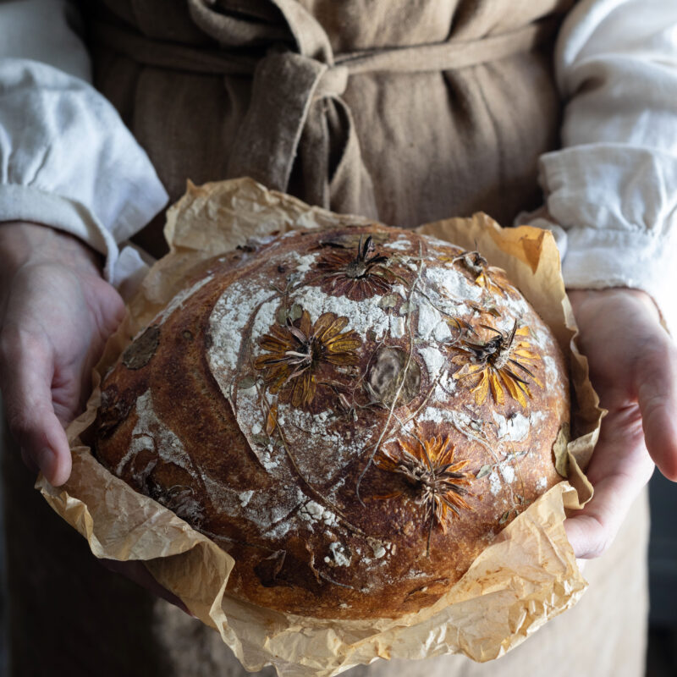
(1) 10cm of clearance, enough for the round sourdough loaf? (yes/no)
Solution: no
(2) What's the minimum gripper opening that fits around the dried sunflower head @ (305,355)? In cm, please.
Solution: roughly 5.2cm
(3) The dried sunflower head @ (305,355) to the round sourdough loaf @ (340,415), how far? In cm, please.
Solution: Estimated: 3.7cm.
